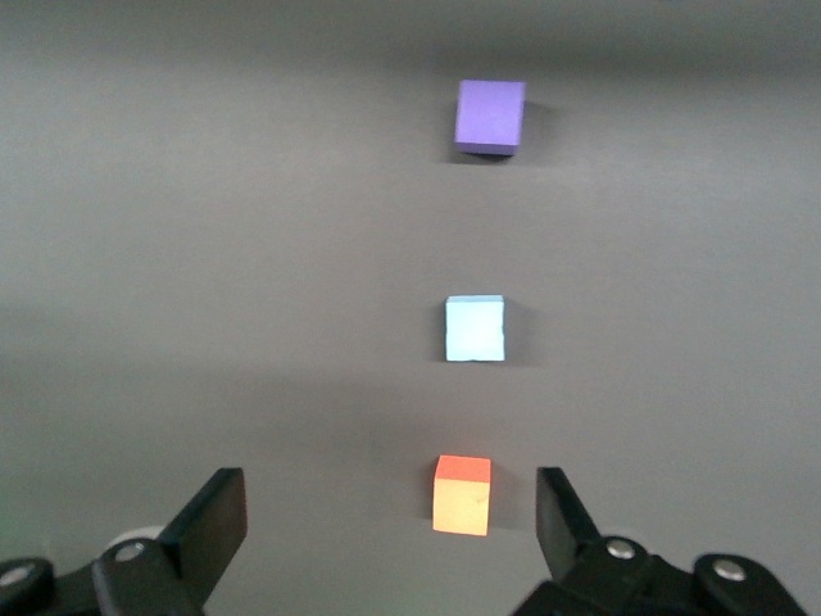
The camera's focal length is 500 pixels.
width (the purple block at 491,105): 64 mm
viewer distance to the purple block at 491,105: 495 mm
